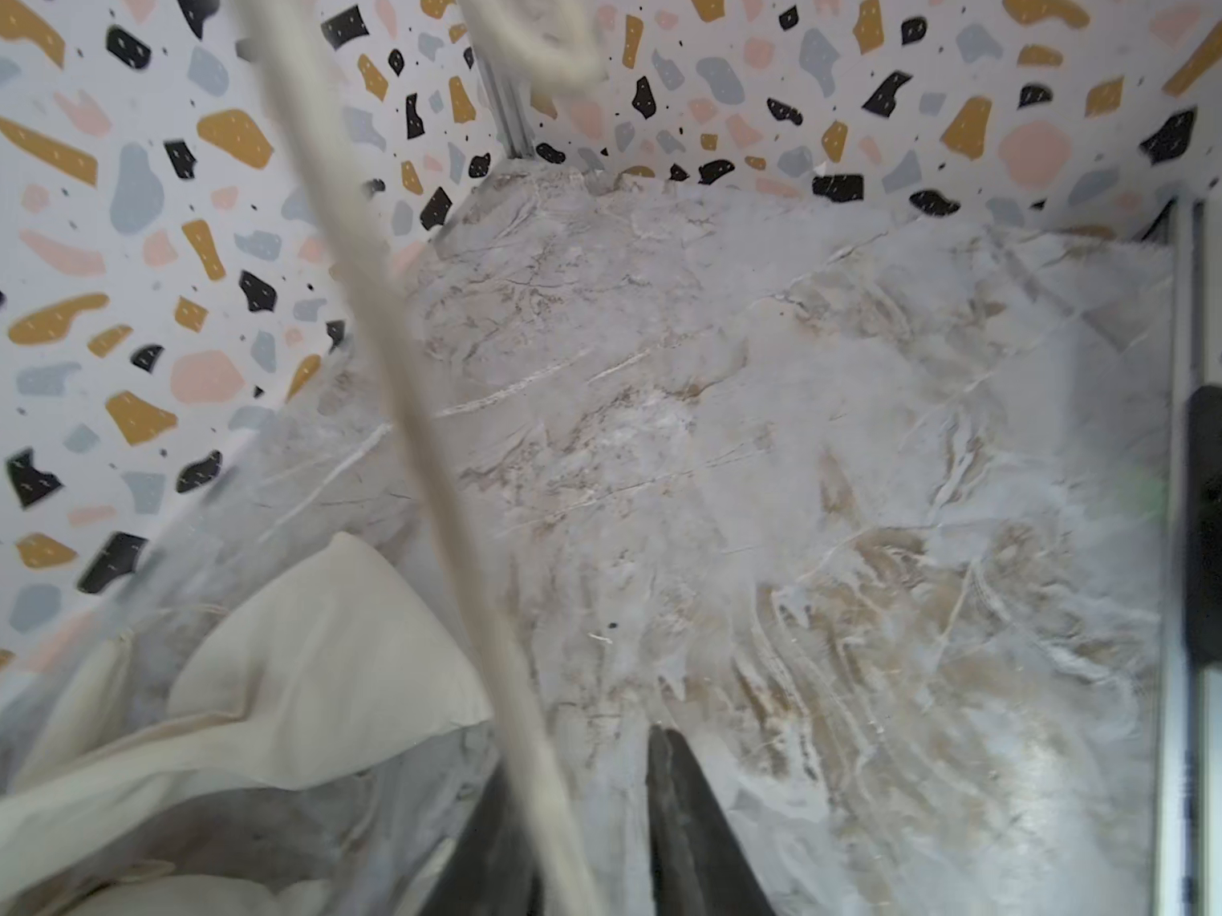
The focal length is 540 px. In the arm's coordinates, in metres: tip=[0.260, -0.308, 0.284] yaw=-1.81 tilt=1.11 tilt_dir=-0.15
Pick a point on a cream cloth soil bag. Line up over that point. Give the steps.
Cream cloth soil bag: at (329, 673)
Spot straight below the gripper: (680, 839)
Gap right in the image ≈ -0.184 m
Gap up in the image ≈ 0.070 m
Image right, in the arm's axes = (cos(yaw), sin(yaw)) = (cos(-1.81), sin(-1.81)) = (-0.237, -0.972)
Image up, in the arm's axes = (-sin(yaw), cos(yaw)) = (0.972, -0.237)
Move = gap right · image right + gap up · image up = -0.184 · (-0.237, -0.972) + 0.070 · (0.972, -0.237) = (0.112, 0.162) m
New position = tip + move = (0.260, -0.308) + (0.112, 0.162) = (0.372, -0.146) m
Distance to move = √(0.112² + 0.162²) = 0.197 m
Already lined up (within 0.02 m)? 0.197 ≥ 0.02, so no
